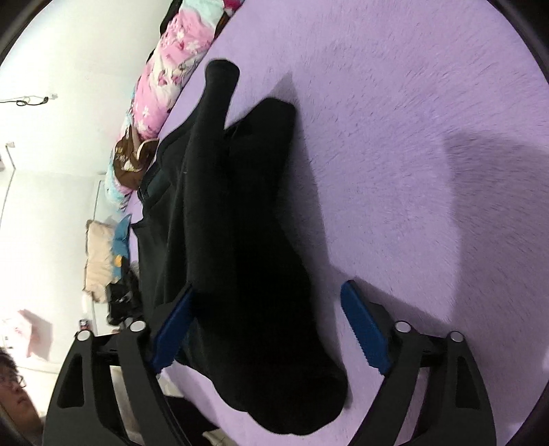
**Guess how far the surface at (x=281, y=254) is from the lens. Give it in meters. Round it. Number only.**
0.14

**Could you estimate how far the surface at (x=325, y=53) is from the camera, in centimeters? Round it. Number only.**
12

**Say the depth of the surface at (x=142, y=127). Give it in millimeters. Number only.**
700

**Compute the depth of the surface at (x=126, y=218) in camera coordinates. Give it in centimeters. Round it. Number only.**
113

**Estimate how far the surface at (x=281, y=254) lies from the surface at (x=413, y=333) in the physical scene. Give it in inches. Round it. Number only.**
4

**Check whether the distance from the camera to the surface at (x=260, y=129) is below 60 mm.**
no

